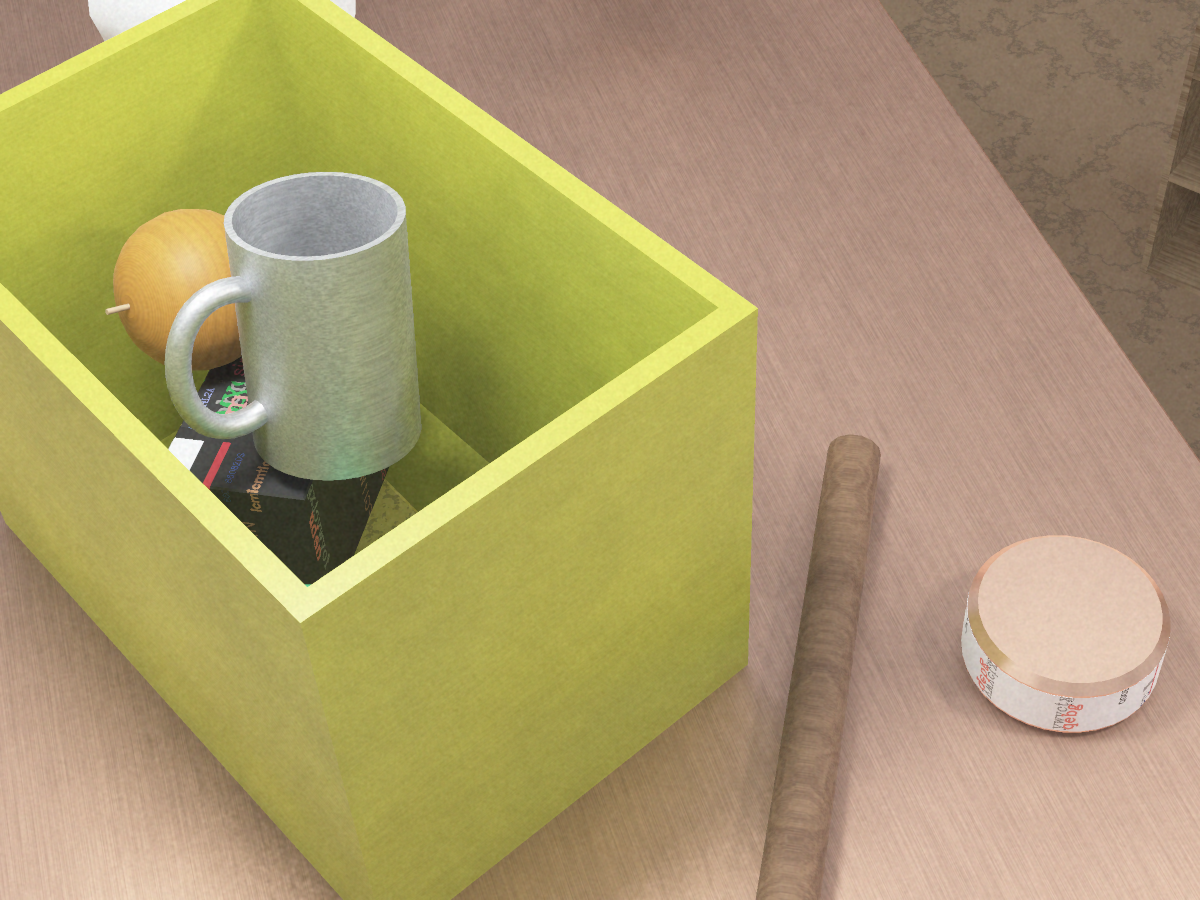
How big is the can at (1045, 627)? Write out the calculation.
Physical span ≈ 8.3 cm
Edge pixels: (967, 604), (1161, 662)
Span in the image = √((1161 - 967)² + (662 - 604)²) = 202 px
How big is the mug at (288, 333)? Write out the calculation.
Physical span ≈ 11.8 cm
Edge pixels: (277, 178), (299, 477)
Span in the image = √((299 - 277)² + (477 - 178)²) = 300 px
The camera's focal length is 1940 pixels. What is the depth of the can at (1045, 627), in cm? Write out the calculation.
Distance = focal length × physical span / span in the image = 1940 × 8.3 / 202 = 79.7 cm
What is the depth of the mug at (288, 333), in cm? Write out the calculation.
Distance = focal length × physical span / span in the image = 1940 × 11.8 / 300 = 76.3 cm
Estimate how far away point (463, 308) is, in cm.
85.7
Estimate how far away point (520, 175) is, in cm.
74.9
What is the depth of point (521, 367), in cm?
84.4
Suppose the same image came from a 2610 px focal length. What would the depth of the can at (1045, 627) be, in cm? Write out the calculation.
Distance = focal length × physical span / span in the image = 2610 × 8.3 / 202 = 107.2 cm
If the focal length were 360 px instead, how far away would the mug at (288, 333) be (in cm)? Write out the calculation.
Distance = focal length × physical span / span in the image = 360 × 11.8 / 300 = 14.2 cm
